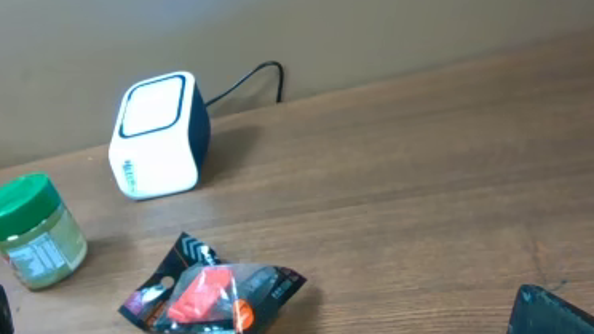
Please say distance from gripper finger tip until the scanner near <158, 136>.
17.0 inches.
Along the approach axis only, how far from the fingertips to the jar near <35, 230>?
11.0 inches.
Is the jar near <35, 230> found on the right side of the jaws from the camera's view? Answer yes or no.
No.
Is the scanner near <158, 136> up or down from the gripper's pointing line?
Down.
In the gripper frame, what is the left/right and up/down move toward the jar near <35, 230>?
Left by 7.4 inches and down by 7.6 inches.
